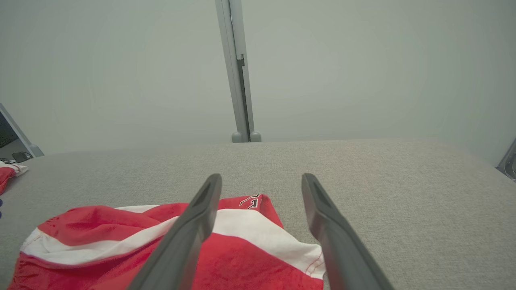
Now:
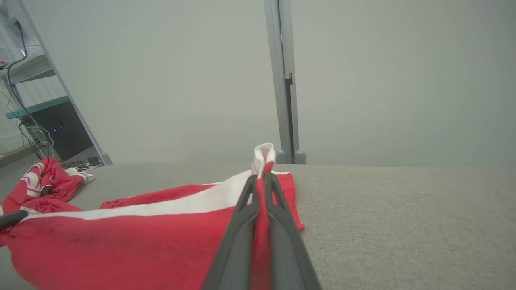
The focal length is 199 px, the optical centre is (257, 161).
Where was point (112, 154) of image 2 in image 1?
[42, 146]
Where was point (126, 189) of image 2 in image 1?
[68, 177]
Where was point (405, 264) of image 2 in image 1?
[342, 210]
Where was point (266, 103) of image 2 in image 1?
[219, 85]
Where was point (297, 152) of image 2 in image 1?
[253, 133]
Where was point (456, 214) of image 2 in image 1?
[381, 170]
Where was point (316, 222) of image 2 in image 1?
[271, 187]
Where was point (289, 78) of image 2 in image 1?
[241, 59]
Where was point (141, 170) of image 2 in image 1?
[84, 158]
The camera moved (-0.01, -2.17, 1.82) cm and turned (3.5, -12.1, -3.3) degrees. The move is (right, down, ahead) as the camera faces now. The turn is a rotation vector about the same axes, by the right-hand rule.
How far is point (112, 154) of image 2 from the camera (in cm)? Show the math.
Match in image 1: (42, 146)
Lens distortion: too large to triangulate
Depth by eye ≈ 105.2 cm
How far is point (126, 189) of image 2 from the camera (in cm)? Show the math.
Match in image 1: (68, 177)
Lens distortion: small
Without the rotation = (68, 177) rotated by (-3.5, 12.1, 3.3) degrees = (134, 178)
Disparity in y = 178 − 189 = -11 px
Pixels from centre = 178 − 161 = 17 px
Depth = (focal length × move down − pixels from centre × move ahead) ÷ disparity = (199 × (-2.17) − 17 × 1.82) ÷ (-11) = (-431.83 − 30.94) ÷ (-11) = -462.77 ÷ (-11) = 42.1 cm
